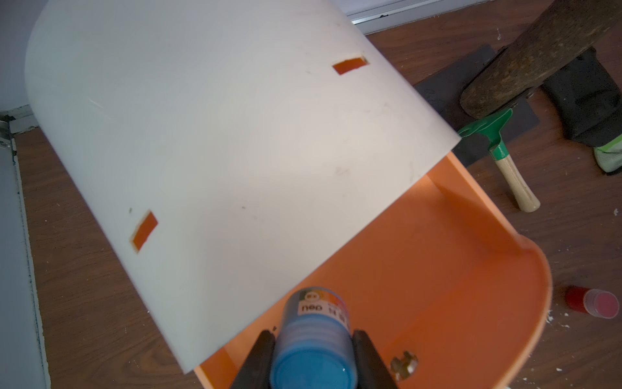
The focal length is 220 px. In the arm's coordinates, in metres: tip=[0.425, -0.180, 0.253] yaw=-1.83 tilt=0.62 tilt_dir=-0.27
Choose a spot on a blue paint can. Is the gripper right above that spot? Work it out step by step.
Blue paint can: pixel (315, 339)
Spot straight below the gripper: (311, 335)
Gap right in the picture ≈ 0.002 m
Gap up in the picture ≈ 0.006 m
Picture right, in the arm's axes = (cos(yaw), sin(yaw)) = (cos(-1.83), sin(-1.83)) = (-0.256, -0.967)
Picture up, in the arm's axes = (-sin(yaw), cos(yaw)) = (0.967, -0.256)
Move = gap right × picture right + gap up × picture up = 0.002 × (-0.256, -0.967) + 0.006 × (0.967, -0.256) = (0.005, -0.003) m
Goal = tip + move = (0.425, -0.180) + (0.005, -0.003) = (0.430, -0.183) m
Length of the move = √(0.005² + (-0.003)²) = 0.006 m
Lined up (within 0.02 m)? 0.006 < 0.02, so yes
